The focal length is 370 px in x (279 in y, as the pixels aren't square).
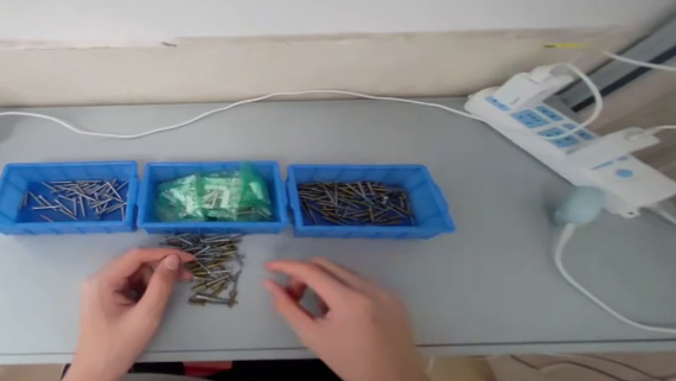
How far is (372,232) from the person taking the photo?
1.349 feet

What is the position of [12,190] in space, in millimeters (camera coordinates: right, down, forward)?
(-335, 8, 311)

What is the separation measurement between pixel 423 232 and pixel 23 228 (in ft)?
1.302

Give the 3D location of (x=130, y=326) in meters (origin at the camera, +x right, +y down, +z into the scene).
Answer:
(-0.152, 0.138, 0.266)

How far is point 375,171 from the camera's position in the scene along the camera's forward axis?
0.443 meters

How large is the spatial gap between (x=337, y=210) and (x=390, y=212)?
56 mm

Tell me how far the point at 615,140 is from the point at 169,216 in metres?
0.484

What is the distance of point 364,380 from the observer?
0.306 m

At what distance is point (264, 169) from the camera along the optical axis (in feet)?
1.326

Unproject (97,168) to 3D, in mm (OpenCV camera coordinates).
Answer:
(-256, -26, 352)

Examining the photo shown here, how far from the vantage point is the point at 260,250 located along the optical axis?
396 millimetres

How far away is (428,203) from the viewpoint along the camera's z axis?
0.444m

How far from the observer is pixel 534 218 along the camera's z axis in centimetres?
52.0

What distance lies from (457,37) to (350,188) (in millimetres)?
285

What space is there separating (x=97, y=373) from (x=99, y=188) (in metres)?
0.227

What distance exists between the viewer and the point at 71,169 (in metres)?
0.343

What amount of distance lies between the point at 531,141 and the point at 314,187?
282 mm

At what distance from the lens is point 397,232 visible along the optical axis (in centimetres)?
42.0
